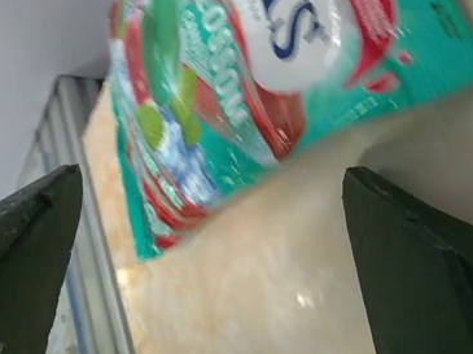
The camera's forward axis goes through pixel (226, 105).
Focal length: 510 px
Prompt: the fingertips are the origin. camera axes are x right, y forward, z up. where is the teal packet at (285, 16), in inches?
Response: (0.8, -0.1, 1.8)

